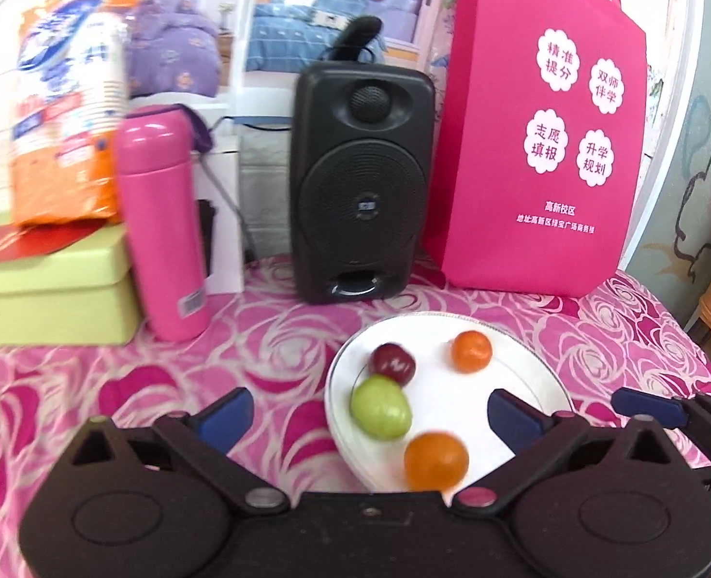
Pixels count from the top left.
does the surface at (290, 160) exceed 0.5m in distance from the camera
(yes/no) No.
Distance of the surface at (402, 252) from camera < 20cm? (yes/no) No.
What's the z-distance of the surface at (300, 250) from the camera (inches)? 12.5in.
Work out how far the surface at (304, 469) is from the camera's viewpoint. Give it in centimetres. 21.3cm.
